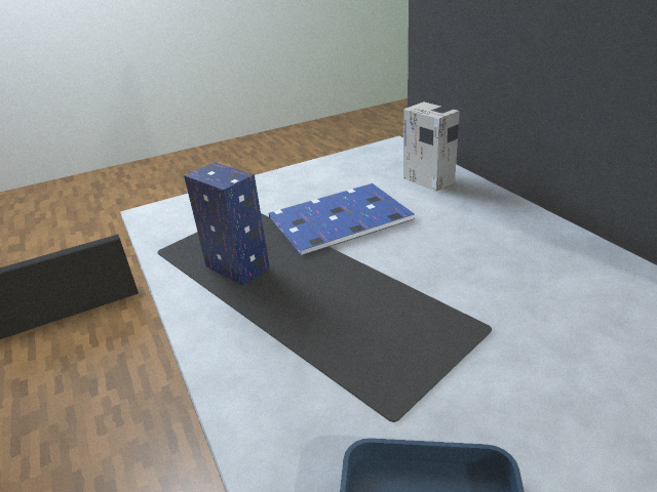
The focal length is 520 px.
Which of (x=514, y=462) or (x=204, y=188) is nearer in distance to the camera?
(x=514, y=462)

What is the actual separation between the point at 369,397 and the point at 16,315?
1978mm

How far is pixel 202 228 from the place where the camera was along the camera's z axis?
0.831m

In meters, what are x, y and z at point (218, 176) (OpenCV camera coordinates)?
(-0.167, -0.105, 0.781)

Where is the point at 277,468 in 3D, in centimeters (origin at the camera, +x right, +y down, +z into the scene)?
(-5.5, 24.0, 55.3)

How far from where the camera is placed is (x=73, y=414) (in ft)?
5.747

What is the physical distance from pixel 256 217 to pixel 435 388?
37.4 centimetres

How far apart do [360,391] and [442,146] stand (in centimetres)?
57.4

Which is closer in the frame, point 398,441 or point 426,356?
point 398,441

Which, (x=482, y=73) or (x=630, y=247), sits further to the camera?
(x=482, y=73)

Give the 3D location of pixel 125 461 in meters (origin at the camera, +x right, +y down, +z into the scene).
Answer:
(-0.621, 0.662, 1.580)

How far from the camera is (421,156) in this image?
3.477 ft

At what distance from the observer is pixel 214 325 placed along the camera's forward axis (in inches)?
29.93

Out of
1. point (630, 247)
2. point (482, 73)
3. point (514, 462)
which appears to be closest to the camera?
point (514, 462)

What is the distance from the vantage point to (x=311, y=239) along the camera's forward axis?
0.917m

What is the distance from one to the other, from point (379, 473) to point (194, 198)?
487 mm

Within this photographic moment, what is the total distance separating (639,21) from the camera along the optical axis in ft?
2.449

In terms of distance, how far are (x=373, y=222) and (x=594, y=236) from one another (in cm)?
38.1

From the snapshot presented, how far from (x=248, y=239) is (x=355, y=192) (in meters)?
0.324

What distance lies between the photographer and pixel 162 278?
34.37 inches

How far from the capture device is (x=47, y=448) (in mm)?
1643

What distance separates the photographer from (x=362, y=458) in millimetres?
550

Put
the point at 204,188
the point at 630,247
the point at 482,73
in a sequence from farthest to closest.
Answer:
the point at 482,73
the point at 630,247
the point at 204,188
